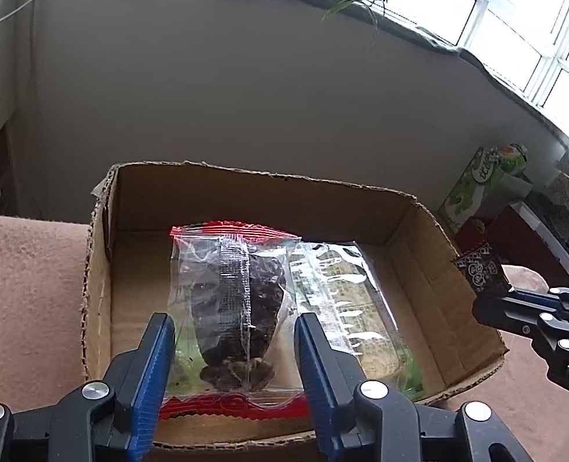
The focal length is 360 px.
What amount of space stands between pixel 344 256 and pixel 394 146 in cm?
64.9

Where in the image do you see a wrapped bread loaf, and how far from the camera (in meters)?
(352, 304), 0.215 meters

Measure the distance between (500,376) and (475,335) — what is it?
9.9 cm

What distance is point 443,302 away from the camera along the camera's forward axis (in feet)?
0.90

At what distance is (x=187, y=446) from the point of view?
11.2 cm

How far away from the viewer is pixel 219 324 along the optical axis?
0.351 feet

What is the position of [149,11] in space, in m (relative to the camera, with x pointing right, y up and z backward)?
(-0.209, 0.365, -0.479)

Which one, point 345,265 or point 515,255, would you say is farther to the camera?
point 515,255

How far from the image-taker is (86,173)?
0.66 metres

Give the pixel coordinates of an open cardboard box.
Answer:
(102, 252)

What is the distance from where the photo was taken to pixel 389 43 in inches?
24.55

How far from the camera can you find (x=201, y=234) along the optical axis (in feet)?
0.43

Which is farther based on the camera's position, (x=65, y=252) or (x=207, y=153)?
(x=207, y=153)

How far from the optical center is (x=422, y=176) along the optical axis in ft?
2.98

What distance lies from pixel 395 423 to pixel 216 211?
0.21 m

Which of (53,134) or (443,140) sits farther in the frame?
(443,140)

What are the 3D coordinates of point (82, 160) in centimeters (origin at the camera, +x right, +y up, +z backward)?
(-40.7, 14.7, -63.5)

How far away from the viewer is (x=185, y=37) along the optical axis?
52.9 cm

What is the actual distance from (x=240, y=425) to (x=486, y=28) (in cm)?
198.1

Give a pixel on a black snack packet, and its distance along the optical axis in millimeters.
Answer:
(480, 269), 184 millimeters
